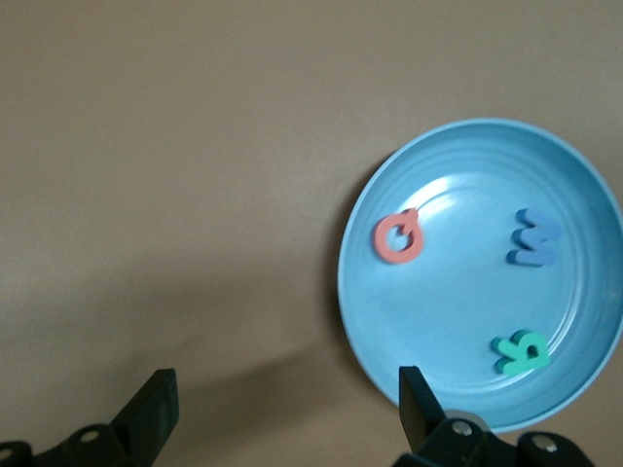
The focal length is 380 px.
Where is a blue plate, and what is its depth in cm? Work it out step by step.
Position in the image: (468, 302)
Edges: (479, 120), (479, 416)
Span in the image = 416 - 120 = 296 px
Real span ≈ 19.0 cm
Depth = focal length * real span / span in the image = 380 * 19.0 / 296 = 24.4 cm
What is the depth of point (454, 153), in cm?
24.7
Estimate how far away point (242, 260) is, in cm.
24.0
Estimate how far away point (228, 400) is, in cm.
23.8
